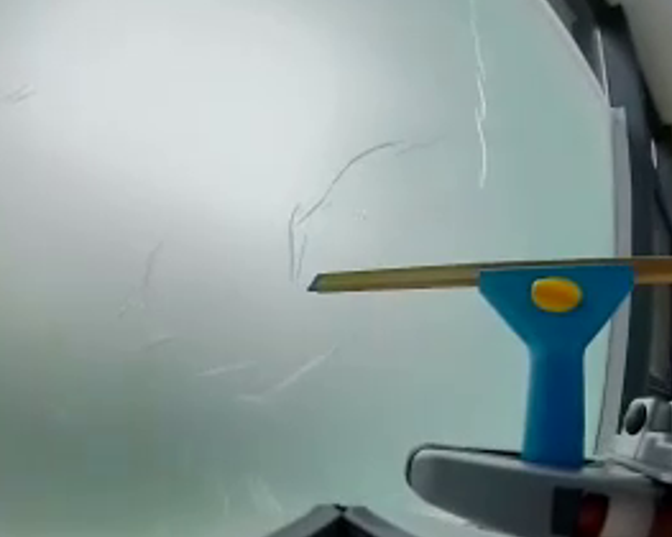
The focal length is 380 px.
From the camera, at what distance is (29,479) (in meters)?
0.230

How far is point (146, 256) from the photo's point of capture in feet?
1.010

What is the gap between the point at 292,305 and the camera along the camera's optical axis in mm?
387

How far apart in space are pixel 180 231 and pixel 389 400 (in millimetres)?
312

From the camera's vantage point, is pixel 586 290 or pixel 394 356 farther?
pixel 394 356

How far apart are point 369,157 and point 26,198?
0.359m

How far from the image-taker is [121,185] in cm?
30.0

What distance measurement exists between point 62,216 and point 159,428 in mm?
195

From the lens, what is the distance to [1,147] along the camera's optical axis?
0.800 ft

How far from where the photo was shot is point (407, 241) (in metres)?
0.492

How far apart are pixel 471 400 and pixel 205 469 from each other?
415 mm

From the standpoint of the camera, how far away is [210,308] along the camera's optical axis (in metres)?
0.337

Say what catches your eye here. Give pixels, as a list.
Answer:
- frosted window glass [106, 144]

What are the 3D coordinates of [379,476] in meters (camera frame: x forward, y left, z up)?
(0.439, -0.055, -0.261)

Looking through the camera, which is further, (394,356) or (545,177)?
(545,177)

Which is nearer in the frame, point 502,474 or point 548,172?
point 502,474

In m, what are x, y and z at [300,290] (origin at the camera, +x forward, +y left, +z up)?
(0.394, 0.037, -0.022)

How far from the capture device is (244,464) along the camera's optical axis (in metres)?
0.339
